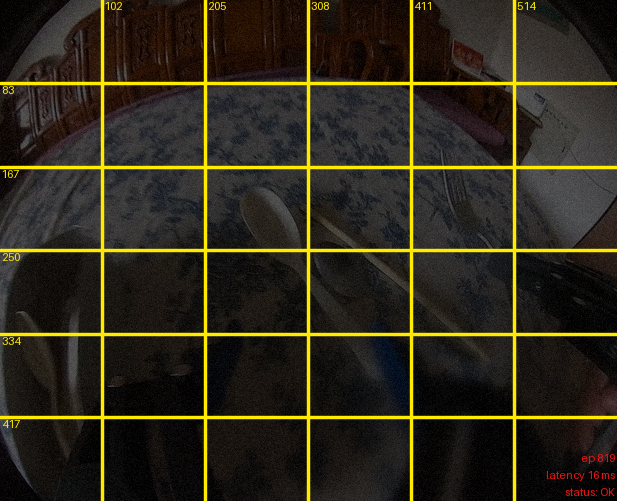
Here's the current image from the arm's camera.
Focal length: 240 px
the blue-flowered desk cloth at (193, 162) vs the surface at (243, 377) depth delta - 9.9 centimetres.
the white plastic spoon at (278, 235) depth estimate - 17.2 centimetres.
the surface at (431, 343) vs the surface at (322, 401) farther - The surface at (431, 343).
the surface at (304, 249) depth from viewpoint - 16.8 centimetres.
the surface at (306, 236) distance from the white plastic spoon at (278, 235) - 2.0 centimetres.
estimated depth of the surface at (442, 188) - 22.6 centimetres.
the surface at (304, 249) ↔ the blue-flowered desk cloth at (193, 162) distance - 16.4 centimetres.
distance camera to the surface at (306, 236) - 17.4 centimetres.
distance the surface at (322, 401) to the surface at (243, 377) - 4.7 centimetres.
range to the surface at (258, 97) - 32.8 centimetres.
